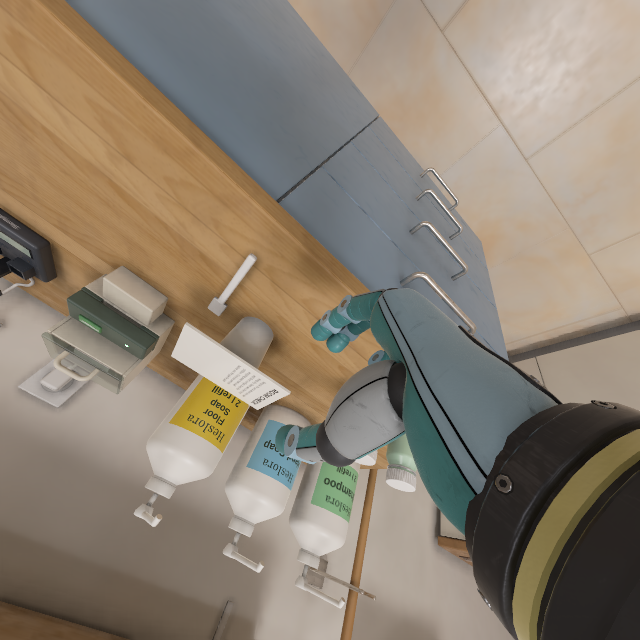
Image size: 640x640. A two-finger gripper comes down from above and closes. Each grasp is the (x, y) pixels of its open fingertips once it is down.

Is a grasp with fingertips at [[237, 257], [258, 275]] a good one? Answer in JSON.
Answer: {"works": false, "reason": "off_balance"}

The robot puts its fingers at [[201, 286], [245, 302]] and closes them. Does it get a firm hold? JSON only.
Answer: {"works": false, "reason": "blocked"}

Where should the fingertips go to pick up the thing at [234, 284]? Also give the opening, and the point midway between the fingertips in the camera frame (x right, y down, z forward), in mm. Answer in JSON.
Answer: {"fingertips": [[221, 279], [240, 295]], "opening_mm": 32, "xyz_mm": [-120, -43, 345]}

